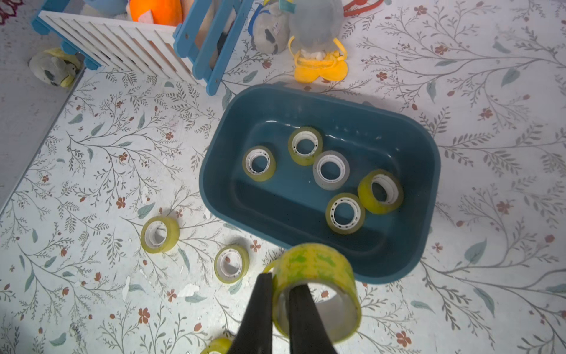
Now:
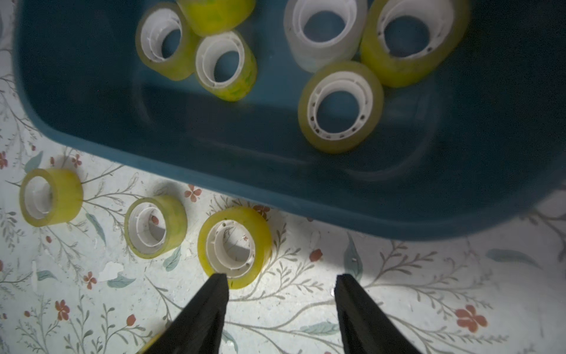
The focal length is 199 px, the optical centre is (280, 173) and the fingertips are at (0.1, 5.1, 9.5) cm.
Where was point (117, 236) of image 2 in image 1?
[198, 266]
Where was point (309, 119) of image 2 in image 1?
[331, 216]
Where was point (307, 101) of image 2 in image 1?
[331, 207]
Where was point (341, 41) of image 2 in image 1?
[339, 181]
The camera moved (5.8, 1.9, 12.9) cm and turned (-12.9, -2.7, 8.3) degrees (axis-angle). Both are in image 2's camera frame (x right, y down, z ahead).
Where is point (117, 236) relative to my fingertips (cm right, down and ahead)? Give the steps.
Match in image 1: (198, 266)
Lens distortion: small
With the camera's turn undone = (198, 266) rotated by (12.9, 2.7, -8.3) degrees = (224, 224)
Disparity in x = 224 - 117 = 107 px
Pixels from centre = 224 - 280 = -56 px
Depth = (focal length × move right - pixels from centre × move ahead) / disparity = (199 × 5.8 - (-56) × 12.9) / 107 = (1154.2 - (-722.4)) / 107 = 1876.6 / 107 = 17.5 cm
Right of the camera ≈ -14.4 cm
Down from the camera ≈ 5.2 cm
Offset = (right, down, depth) - fingertips = (-14.4, 5.2, 17.5) - (0.1, 5.1, 9.5) = (-14.5, 0.1, 8.0) cm
Between the fingers? no
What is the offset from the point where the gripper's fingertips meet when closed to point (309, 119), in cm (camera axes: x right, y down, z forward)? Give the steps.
Match in image 1: (331, 216)
Lens distortion: small, but non-square pixels can throw off triangulation
Depth ≈ 11.7 cm
Right of the camera ≈ 1.7 cm
Down from the camera ≈ -3.0 cm
Offset = (right, down, depth) - fingertips = (1.7, -3.0, 11.7) - (0.1, 5.1, 9.5) = (1.6, -8.1, 2.2) cm
Between the fingers? no
